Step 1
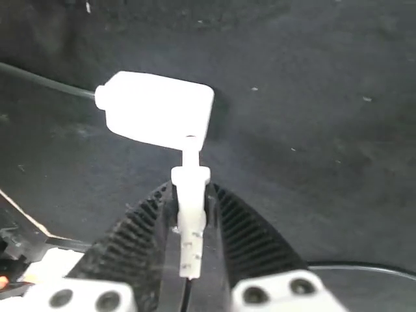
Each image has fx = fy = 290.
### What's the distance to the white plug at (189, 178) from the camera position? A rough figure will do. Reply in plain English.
0.12 metres, roughly.

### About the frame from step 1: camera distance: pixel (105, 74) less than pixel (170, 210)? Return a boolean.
False

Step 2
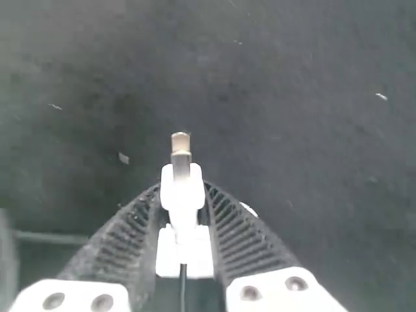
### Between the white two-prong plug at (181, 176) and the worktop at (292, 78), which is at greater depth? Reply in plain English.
It's the worktop.

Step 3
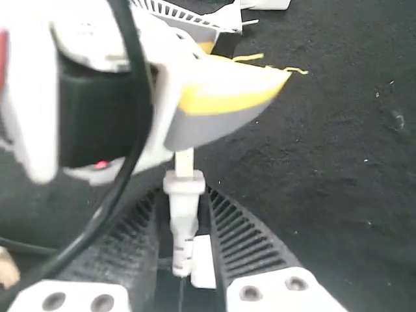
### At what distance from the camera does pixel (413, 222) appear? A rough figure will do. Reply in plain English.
Depth: 0.20 metres.

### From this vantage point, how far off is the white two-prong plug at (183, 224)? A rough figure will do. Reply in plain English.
That's 0.12 metres.

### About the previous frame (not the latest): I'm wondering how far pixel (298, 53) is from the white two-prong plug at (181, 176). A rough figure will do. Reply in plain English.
Estimated: 0.10 metres.

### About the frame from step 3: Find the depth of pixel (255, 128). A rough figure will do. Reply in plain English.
The camera is 0.23 metres from pixel (255, 128).

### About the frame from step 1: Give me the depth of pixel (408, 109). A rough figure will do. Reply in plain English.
I'd estimate 0.14 metres.

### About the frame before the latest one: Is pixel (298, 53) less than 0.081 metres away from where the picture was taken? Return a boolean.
False

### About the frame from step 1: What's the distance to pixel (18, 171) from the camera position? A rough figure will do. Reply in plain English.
About 0.20 metres.

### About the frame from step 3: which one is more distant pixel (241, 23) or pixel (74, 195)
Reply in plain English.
Pixel (241, 23) is farther.

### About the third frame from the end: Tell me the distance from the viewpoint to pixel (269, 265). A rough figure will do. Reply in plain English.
It's about 0.09 metres away.

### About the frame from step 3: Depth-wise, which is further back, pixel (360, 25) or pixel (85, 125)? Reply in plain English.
Pixel (360, 25) is further.

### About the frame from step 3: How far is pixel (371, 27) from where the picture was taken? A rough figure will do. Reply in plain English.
Depth: 0.29 metres.

